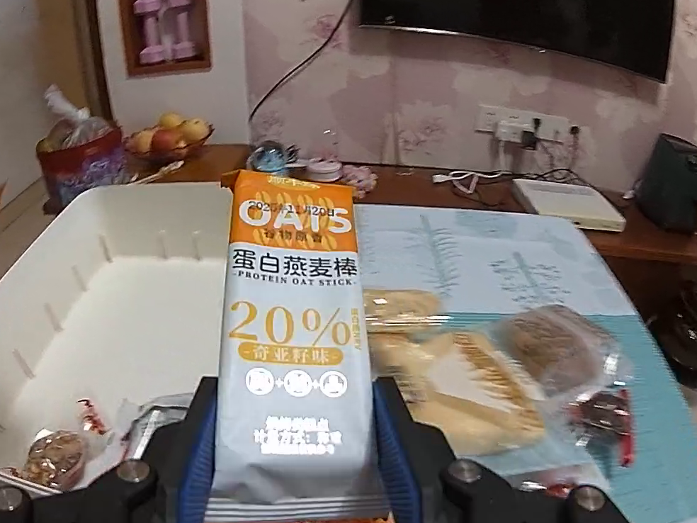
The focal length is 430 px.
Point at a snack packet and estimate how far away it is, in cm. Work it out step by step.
Location: (293, 389)
Opposite edges: (222, 347), (366, 347)
Apparent size = 366 - 222 = 144 px
Physical size ≈ 3.6 cm
Distance from the camera = focal length * physical size / apparent size = 430 * 3.6 / 144 = 10.8 cm
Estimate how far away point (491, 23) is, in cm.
100.2
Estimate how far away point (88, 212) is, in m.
0.413
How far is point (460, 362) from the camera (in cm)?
25.6
